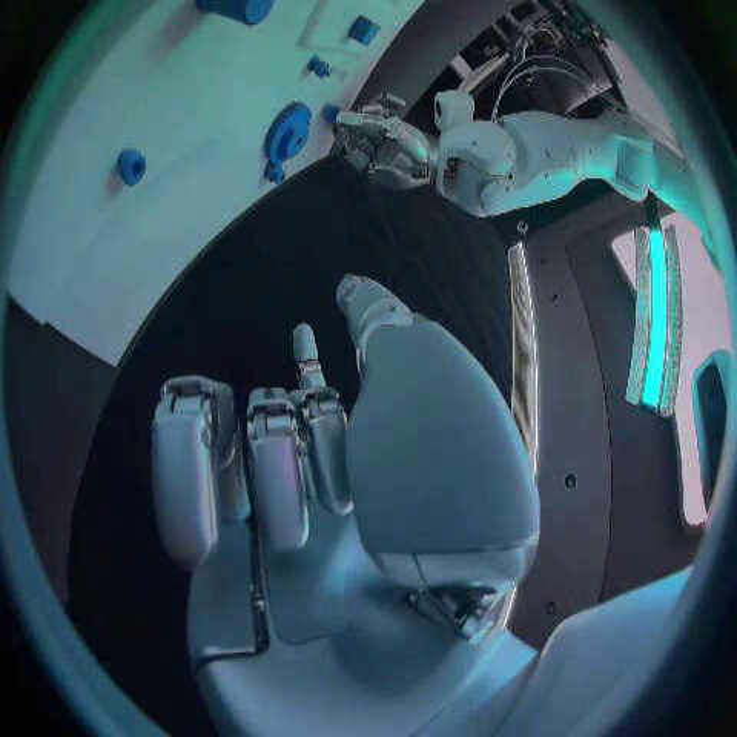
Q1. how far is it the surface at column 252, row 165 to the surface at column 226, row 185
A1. 0.03 metres

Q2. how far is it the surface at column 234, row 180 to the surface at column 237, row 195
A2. 0.02 metres

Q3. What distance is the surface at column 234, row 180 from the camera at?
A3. 0.15 metres

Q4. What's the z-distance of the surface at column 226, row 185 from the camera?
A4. 0.14 metres

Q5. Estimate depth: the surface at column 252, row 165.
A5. 0.16 metres

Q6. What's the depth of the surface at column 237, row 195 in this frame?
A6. 0.17 metres

